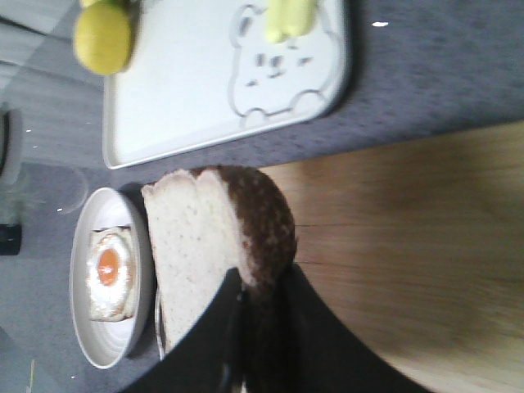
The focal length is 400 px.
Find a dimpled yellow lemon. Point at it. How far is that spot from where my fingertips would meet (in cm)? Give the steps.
Where the fingertips would meet: at (269, 297), depth ≈ 11.7 cm
Dimpled yellow lemon: at (102, 30), depth ≈ 46.1 cm
Forward = object depth - fingertip depth = 46.1 - 11.7 = 34.4 cm
Right of the fingertips ≈ -18.1 cm
Down from the fingertips ≈ -20.9 cm
Distance = √(forward² + right² + down²) = √(34.4² + (-18.1)² + (-20.9)²) = 44.1 cm
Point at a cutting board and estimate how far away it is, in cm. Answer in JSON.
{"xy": [410, 227], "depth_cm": 19.9}
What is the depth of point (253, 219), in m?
0.102
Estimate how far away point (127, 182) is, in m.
0.495
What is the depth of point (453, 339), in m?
0.180
